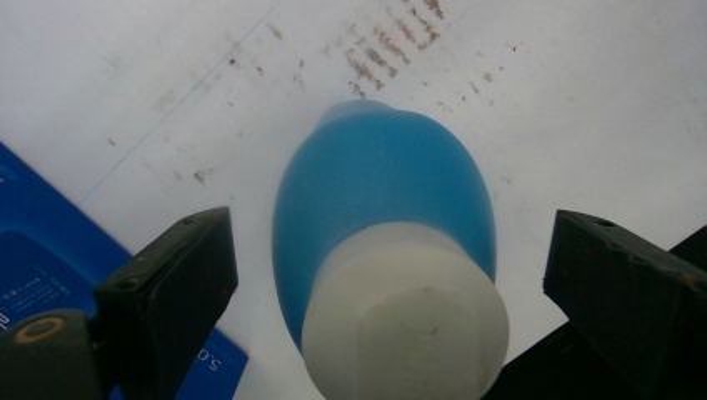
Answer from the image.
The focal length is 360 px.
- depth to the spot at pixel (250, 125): 22.5 cm
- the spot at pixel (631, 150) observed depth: 23.9 cm
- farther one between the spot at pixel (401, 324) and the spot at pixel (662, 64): The spot at pixel (662, 64)
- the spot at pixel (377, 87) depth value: 22.3 cm
